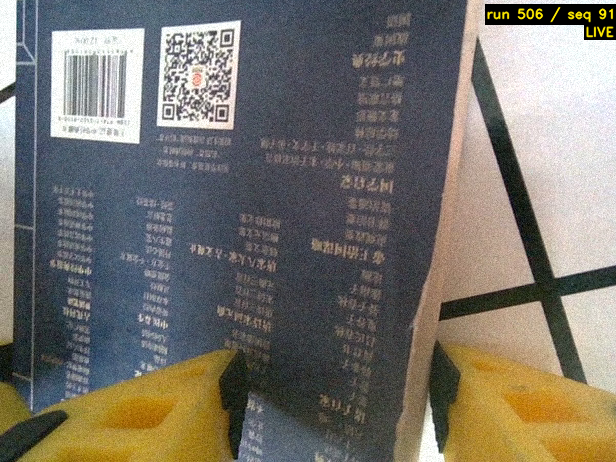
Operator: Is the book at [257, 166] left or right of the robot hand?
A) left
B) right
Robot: A
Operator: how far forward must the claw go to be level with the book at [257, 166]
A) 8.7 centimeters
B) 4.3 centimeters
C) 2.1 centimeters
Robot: C
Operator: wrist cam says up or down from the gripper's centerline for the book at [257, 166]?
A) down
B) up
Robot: B
